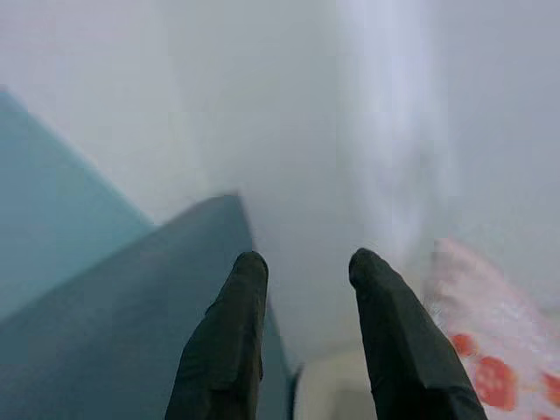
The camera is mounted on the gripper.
deeper object, point column 233, row 83 vs point column 415, row 341 = point column 233, row 83
point column 367, row 173 to point column 374, row 64 dist (cm) = 24.5
point column 249, row 180 camera range (cm) = 86.1
point column 415, row 341 ↔ point column 249, row 180 distance (cm) = 80.7
point column 297, row 323 z-depth (cm) = 90.5
point column 357, row 191 distance from viewpoint (cm) = 84.8
